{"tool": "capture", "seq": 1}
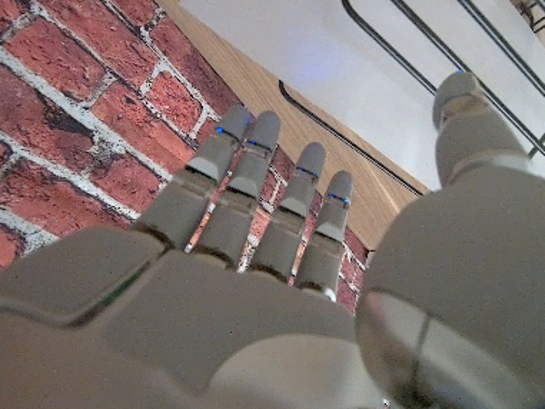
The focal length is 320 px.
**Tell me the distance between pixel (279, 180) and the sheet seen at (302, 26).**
Approx. 49.5 centimetres

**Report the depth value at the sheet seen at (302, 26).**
Approx. 16.2 centimetres

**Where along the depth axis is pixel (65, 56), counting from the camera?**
Approx. 42.0 centimetres

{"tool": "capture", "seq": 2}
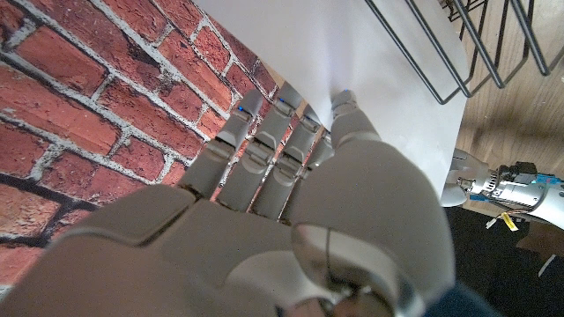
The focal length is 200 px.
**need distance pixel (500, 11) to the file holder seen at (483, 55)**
Approx. 22.9 centimetres

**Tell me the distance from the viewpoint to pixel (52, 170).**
Approx. 30.1 centimetres

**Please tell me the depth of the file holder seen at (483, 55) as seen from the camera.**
Approx. 13.6 centimetres

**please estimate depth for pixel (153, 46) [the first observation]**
Approx. 48.7 centimetres

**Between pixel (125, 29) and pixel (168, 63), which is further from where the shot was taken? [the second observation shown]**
Pixel (168, 63)

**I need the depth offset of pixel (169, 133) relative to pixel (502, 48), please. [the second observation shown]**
Approx. 11.8 centimetres

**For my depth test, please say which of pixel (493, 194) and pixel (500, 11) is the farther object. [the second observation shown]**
Pixel (493, 194)

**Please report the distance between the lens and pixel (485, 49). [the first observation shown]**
Approx. 22.2 centimetres

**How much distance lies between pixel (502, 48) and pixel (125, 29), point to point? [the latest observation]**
Approx. 61.5 centimetres

